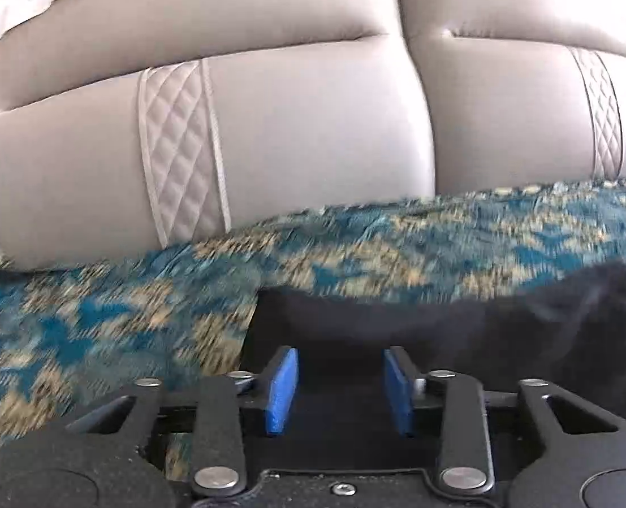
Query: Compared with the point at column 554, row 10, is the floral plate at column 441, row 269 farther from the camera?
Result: This image doesn't seem to have a floral plate in it.
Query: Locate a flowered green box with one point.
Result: No flowered green box in view, so I can't say.
Query: Let me know the depth of the point at column 201, row 61. A rough figure will do.
Result: approximately 484 mm
Query: Point to any blanket.
Result: column 91, row 304
